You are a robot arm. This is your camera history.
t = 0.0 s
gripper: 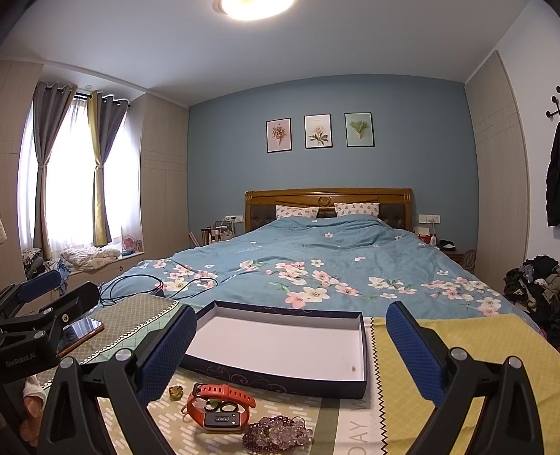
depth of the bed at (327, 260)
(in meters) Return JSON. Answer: {"answer_m": 1.10}
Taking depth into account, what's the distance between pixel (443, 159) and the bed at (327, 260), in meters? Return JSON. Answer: {"answer_m": 1.96}
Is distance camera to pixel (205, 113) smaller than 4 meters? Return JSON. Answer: {"answer": true}
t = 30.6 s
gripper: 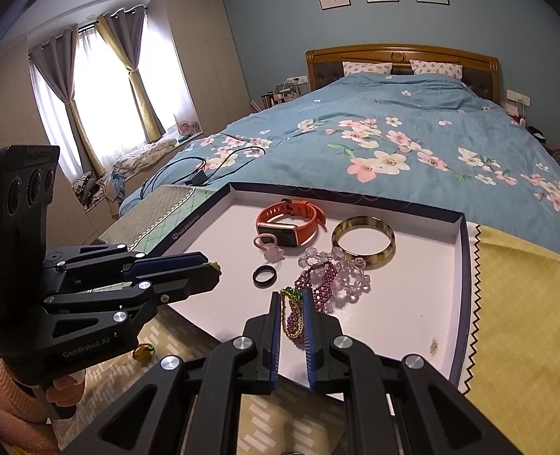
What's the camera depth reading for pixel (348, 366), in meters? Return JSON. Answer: {"answer_m": 0.06}
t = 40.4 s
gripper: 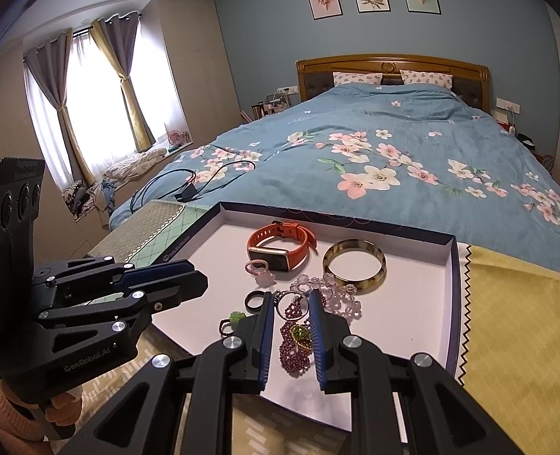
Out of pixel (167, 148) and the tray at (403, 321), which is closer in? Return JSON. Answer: {"answer": "tray at (403, 321)"}
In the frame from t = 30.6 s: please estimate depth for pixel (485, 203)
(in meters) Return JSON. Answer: {"answer_m": 0.31}
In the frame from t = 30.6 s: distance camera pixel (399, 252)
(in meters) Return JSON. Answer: {"answer_m": 0.19}
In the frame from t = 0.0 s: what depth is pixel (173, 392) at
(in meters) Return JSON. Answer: {"answer_m": 0.21}
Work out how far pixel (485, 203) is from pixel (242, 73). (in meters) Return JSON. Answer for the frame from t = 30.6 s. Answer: {"answer_m": 2.95}
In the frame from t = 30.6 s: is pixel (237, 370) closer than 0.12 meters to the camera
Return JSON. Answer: {"answer": true}
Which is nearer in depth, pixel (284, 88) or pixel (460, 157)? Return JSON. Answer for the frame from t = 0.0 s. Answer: {"answer": "pixel (460, 157)"}
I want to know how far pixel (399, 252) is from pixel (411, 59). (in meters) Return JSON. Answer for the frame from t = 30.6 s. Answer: {"answer_m": 2.04}
